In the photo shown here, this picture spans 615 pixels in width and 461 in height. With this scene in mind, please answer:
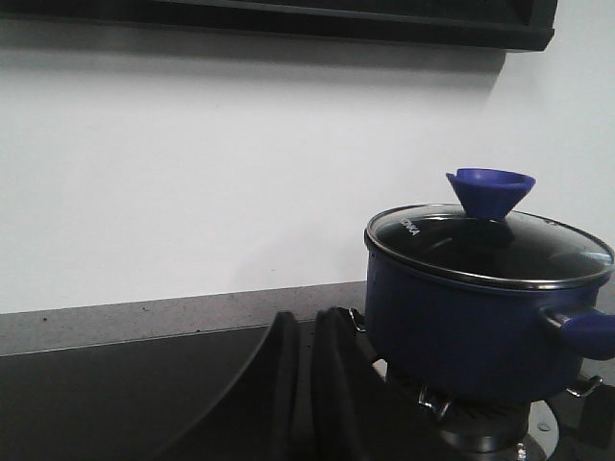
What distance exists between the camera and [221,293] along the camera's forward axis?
0.590 metres

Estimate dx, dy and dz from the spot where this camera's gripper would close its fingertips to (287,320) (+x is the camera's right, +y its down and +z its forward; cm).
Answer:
(-0.5, -0.6, 0.0)

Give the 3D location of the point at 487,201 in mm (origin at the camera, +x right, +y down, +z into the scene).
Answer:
(122, -7, 324)

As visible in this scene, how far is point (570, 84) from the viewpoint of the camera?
64.3 cm

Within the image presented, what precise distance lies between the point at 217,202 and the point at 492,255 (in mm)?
339

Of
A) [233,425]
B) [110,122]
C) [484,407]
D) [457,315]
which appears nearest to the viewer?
[233,425]

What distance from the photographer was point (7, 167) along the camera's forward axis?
0.479 meters

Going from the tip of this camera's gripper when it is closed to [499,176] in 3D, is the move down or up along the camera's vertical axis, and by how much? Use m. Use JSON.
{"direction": "up", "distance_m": 0.059}

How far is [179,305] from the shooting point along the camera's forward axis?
556 millimetres

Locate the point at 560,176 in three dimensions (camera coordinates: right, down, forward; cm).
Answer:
(36.1, -5.0, 68.4)

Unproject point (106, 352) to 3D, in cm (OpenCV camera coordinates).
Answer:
(-19.5, 13.7, 46.1)

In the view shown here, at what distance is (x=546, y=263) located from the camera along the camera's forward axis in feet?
0.955

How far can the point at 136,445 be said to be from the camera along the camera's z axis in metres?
0.354

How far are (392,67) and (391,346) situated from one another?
35.6 cm

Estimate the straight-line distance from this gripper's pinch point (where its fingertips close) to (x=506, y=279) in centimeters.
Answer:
19.8

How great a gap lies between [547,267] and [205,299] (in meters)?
0.401

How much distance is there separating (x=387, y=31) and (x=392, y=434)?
0.481 metres

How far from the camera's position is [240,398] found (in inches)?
2.94

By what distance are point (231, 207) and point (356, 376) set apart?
489 millimetres

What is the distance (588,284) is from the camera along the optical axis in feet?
0.921

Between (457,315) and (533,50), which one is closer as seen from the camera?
(457,315)

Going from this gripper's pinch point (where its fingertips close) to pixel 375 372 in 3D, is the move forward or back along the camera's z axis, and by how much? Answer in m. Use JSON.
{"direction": "back", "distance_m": 0.031}

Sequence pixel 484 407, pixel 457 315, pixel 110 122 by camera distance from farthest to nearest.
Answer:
1. pixel 110 122
2. pixel 484 407
3. pixel 457 315

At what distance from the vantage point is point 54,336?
0.486 meters

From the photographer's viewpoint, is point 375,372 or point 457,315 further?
point 457,315

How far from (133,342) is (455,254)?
0.339 m
